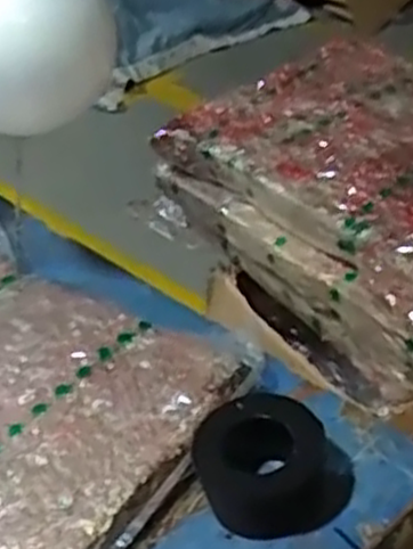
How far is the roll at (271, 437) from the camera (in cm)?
76.0
